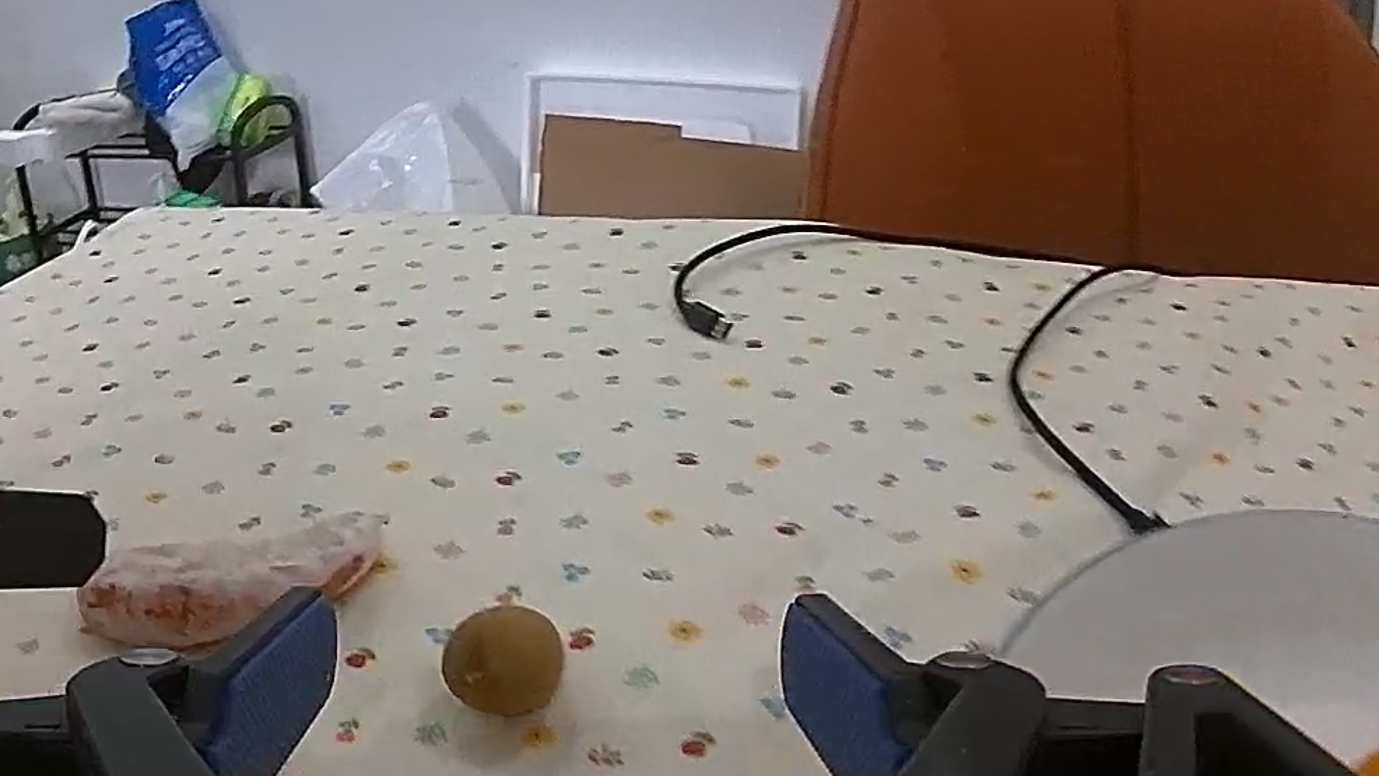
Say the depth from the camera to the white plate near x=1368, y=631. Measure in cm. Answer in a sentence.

Measured from the camera, the white plate near x=1368, y=631 is 19.8 cm away.

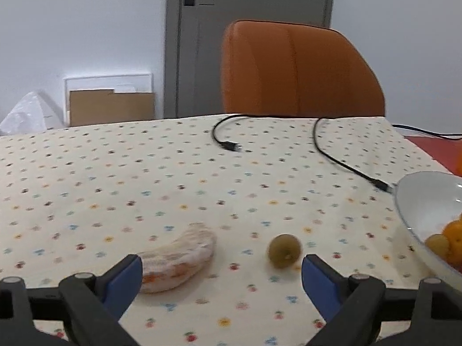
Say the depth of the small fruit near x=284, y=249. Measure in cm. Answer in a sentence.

Measured from the camera, the small fruit near x=284, y=249 is 24.9 cm away.

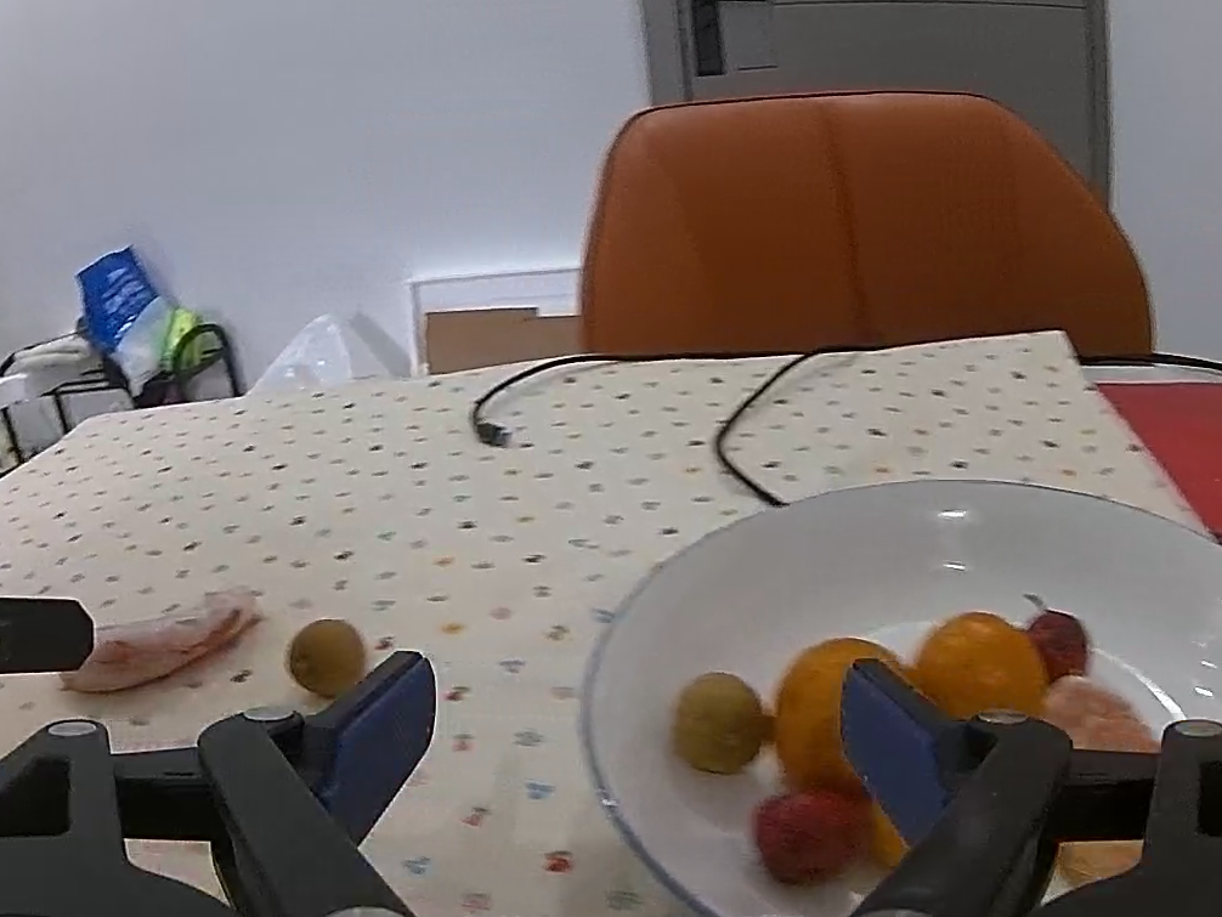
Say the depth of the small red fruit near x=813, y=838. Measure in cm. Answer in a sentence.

Measured from the camera, the small red fruit near x=813, y=838 is 19.3 cm away.

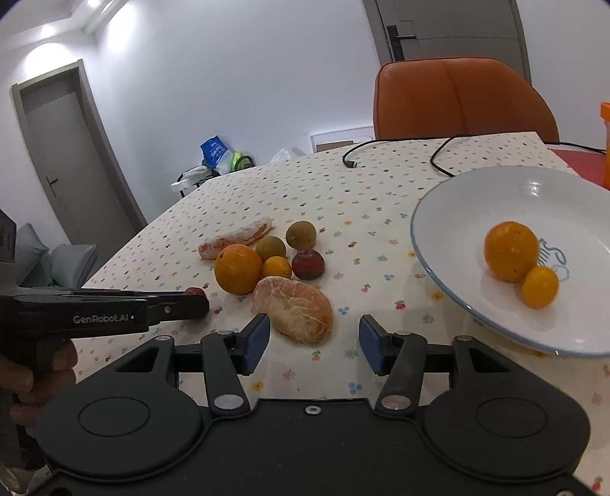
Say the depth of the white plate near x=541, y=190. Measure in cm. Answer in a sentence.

Measured from the camera, the white plate near x=541, y=190 is 19.3 cm away.

